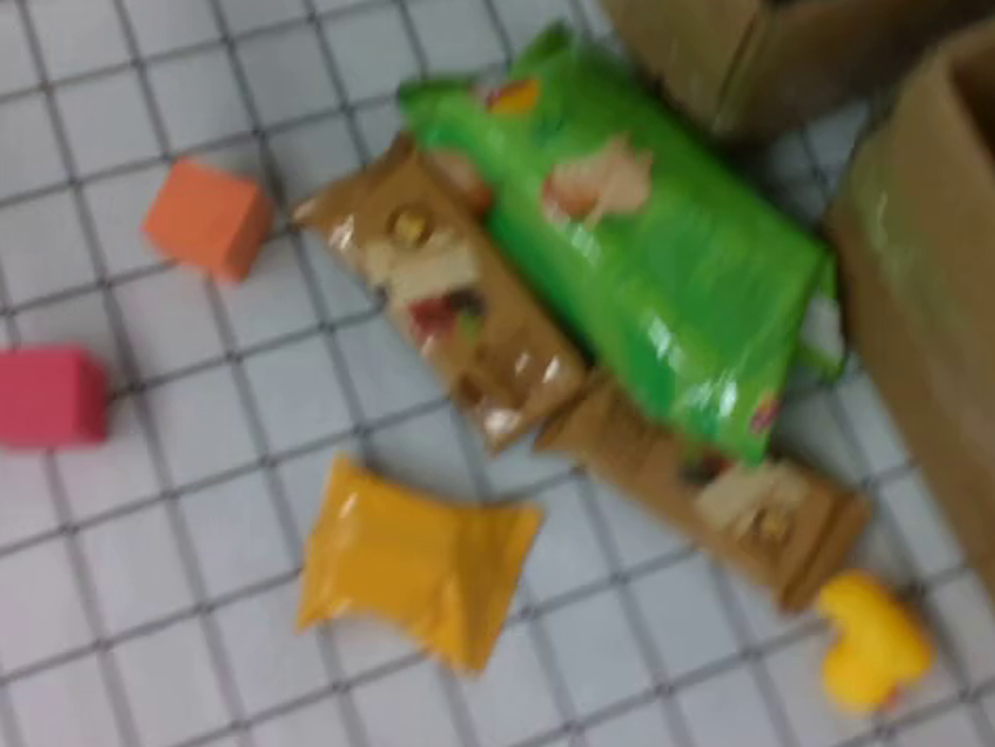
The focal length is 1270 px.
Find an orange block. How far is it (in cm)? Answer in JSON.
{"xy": [207, 221], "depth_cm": 51.7}
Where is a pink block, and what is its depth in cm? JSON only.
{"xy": [38, 392], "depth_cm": 49.0}
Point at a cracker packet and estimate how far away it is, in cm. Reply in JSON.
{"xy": [409, 234], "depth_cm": 52.9}
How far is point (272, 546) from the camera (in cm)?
51.3
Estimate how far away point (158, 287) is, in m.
0.54
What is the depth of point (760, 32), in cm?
46.2
